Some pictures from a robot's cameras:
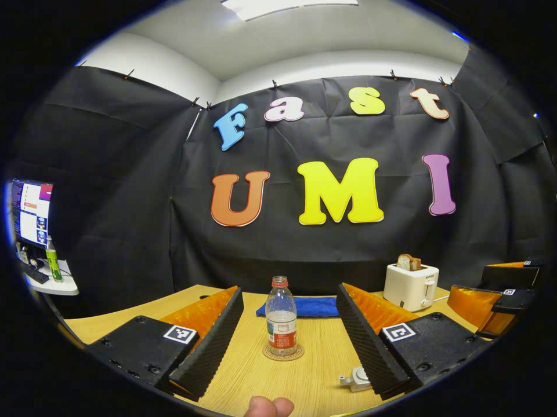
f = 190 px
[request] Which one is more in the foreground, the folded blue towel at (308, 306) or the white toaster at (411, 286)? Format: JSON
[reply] {"value": "white toaster"}
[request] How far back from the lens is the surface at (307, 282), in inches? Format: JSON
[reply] {"value_in": 25.4}
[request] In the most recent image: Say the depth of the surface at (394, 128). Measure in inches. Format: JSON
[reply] {"value_in": 26.1}
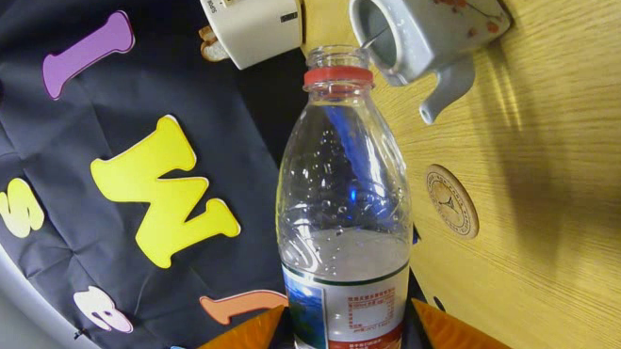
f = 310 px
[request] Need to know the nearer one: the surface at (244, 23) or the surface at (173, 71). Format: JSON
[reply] {"value": "surface at (244, 23)"}
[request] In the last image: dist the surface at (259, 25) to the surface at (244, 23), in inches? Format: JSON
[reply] {"value_in": 1.1}
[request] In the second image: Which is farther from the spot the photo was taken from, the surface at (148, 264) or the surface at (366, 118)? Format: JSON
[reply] {"value": "surface at (148, 264)"}
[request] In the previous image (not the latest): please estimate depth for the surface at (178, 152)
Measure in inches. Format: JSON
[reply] {"value_in": 37.9}
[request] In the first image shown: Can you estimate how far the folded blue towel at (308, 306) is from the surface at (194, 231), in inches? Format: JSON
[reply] {"value_in": 24.7}
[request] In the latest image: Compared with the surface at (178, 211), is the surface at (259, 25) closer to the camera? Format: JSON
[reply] {"value": true}
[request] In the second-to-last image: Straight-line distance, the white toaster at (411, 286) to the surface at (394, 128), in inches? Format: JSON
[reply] {"value_in": 29.8}
